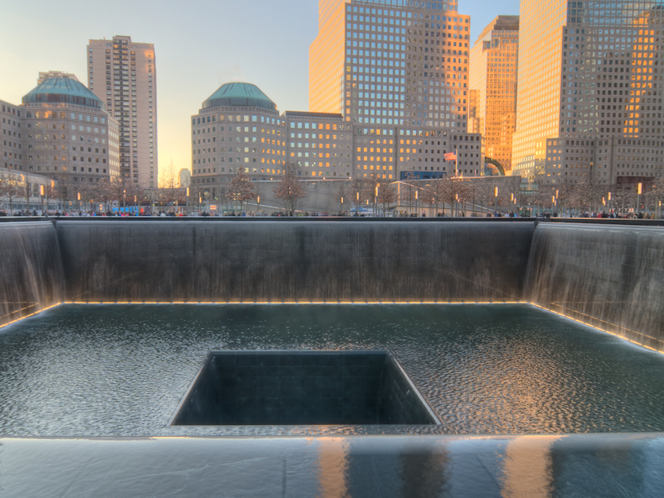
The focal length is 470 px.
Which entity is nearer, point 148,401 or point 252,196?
point 148,401

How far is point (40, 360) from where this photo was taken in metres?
15.6

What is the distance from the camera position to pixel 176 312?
934 inches

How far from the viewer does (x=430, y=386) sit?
13941 mm

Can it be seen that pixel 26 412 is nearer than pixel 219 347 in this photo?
Yes

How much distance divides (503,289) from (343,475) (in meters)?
25.6

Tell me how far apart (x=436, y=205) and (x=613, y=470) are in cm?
6928

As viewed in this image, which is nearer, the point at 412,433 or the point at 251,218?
the point at 412,433

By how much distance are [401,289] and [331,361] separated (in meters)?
11.8

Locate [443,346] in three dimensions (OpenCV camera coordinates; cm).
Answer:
(425, 377, 1834)

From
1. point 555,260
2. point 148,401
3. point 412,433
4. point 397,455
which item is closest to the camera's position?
point 397,455

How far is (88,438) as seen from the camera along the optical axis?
5857mm

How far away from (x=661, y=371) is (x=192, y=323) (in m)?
18.0

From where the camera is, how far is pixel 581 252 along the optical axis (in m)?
24.2

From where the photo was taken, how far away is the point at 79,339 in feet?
60.1

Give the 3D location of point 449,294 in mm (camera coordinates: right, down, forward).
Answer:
(6855, 2668, 27988)

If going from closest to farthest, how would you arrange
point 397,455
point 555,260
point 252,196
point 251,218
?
point 397,455 → point 555,260 → point 251,218 → point 252,196

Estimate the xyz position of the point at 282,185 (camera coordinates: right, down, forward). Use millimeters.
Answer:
(-8195, -10279, 74904)

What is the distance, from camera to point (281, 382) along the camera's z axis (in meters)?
16.3

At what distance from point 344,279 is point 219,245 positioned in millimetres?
7613

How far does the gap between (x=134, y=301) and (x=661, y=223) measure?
26.6m

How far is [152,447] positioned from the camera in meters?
5.53

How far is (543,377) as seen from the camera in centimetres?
1542
